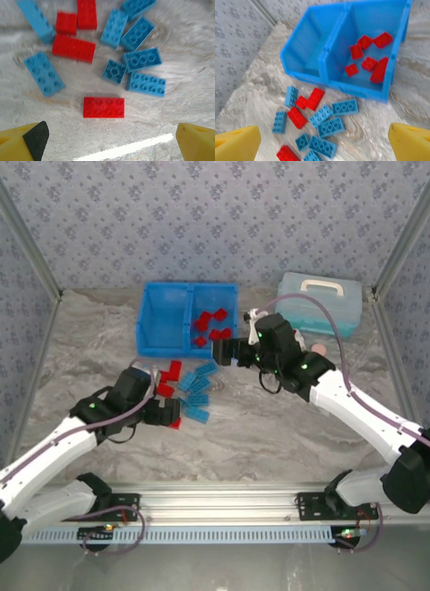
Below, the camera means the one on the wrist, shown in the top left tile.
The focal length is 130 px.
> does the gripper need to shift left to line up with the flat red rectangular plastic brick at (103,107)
Yes.
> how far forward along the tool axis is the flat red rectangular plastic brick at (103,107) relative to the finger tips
0.096m.
